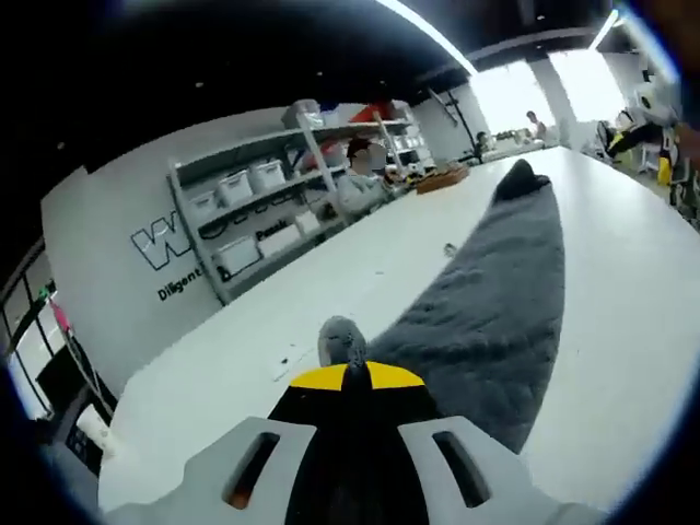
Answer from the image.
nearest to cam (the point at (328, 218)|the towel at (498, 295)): towel at (498, 295)
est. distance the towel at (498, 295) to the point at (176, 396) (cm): 51
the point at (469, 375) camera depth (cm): 14
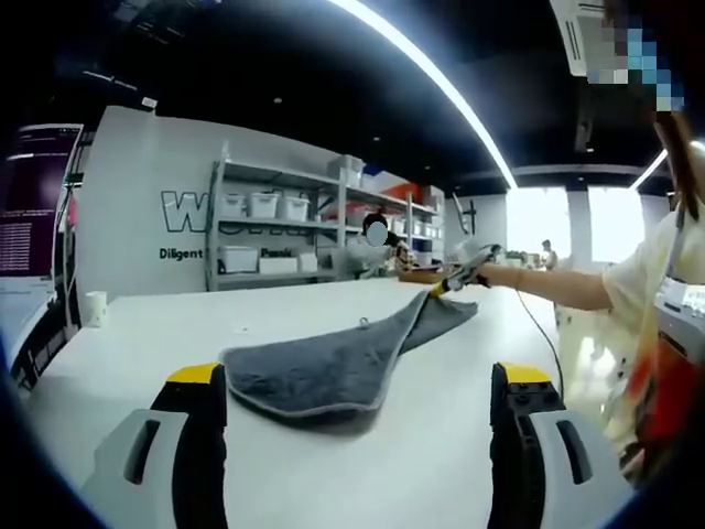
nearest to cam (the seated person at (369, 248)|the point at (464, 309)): point at (464, 309)
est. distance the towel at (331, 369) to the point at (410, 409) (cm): 14
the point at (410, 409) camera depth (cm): 23
